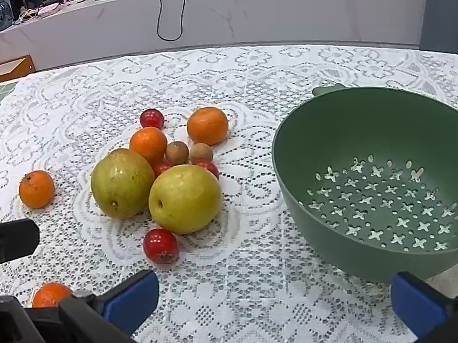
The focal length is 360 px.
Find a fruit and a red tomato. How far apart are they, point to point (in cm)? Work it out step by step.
Fruit: at (186, 197), depth ~ 28.6 cm
Red tomato: at (159, 243), depth ~ 28.8 cm
Difference across the image ~ 4.5 cm
Depth difference = 28.8 - 28.6 = 0.2 cm
Total distance = sqrt(difference across the image**2 + depth difference**2) = sqrt(4.5**2 + 0.2**2) = 4.5 cm
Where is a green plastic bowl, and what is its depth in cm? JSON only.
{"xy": [392, 182], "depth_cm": 35.9}
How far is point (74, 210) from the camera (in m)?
0.348
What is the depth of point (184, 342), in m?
0.250
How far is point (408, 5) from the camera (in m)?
1.432
